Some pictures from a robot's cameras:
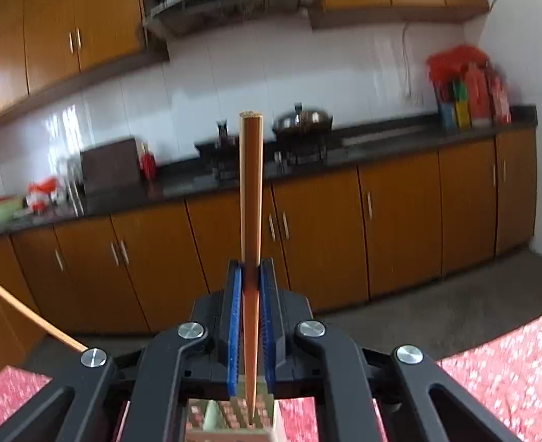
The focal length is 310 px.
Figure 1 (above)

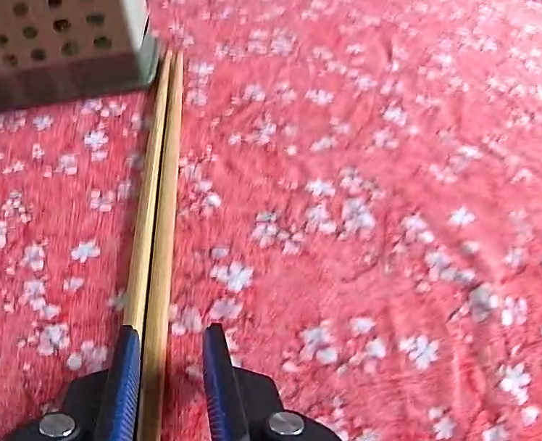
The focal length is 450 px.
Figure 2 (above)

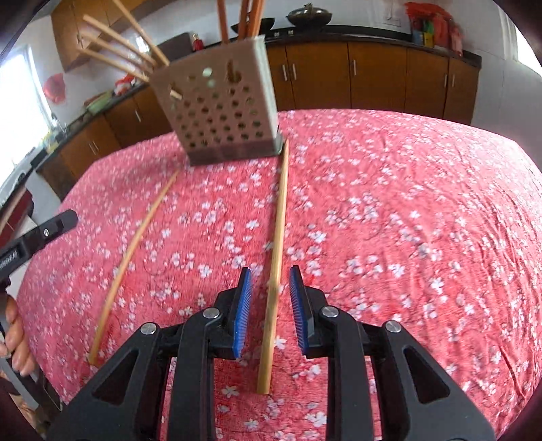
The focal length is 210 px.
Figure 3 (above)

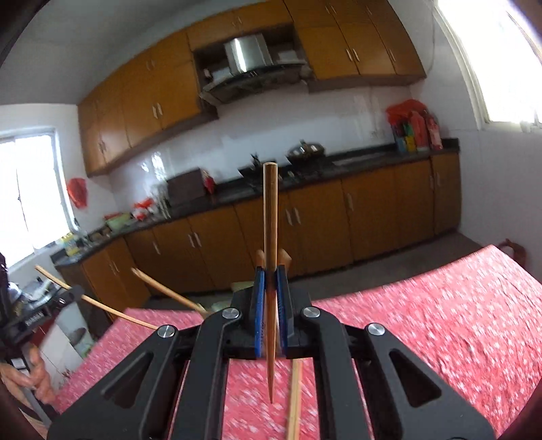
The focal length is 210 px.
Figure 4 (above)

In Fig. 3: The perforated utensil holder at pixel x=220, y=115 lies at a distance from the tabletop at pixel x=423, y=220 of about 0.23 meters.
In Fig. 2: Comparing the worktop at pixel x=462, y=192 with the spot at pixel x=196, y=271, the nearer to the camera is the spot at pixel x=196, y=271.
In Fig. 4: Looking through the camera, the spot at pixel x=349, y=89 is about 1.60 meters away.
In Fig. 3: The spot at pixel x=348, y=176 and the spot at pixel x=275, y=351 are 0.17 meters apart.
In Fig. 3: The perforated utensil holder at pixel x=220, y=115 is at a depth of 0.21 meters.
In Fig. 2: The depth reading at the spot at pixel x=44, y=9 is 0.18 meters.
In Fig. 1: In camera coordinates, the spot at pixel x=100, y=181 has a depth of 1.77 meters.
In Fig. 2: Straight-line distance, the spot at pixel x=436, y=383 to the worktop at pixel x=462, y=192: 0.08 meters.
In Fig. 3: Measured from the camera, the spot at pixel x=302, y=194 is 0.19 meters away.
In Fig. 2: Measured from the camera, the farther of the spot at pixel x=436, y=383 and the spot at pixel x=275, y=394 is the spot at pixel x=436, y=383.
